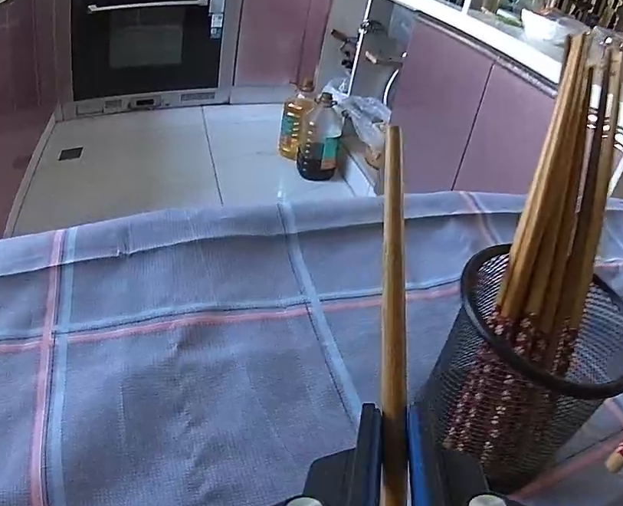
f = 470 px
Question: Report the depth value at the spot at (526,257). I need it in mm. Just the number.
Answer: 190

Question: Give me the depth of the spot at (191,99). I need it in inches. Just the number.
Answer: 89.5

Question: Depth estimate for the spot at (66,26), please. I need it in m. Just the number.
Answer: 1.796

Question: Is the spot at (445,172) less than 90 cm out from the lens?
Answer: No.

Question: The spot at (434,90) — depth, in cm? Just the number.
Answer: 119.9

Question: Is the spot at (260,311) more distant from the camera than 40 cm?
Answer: No.

